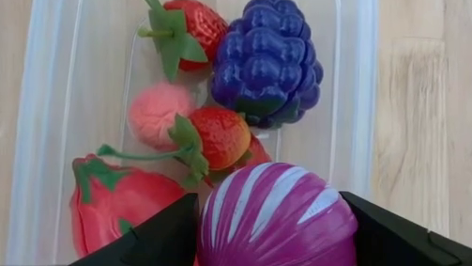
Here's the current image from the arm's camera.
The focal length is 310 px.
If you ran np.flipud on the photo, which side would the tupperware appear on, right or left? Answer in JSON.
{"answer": "left"}
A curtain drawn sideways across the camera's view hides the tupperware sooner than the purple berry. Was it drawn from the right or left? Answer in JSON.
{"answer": "left"}
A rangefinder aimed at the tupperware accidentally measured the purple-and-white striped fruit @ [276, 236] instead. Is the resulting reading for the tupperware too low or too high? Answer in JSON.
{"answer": "too low"}
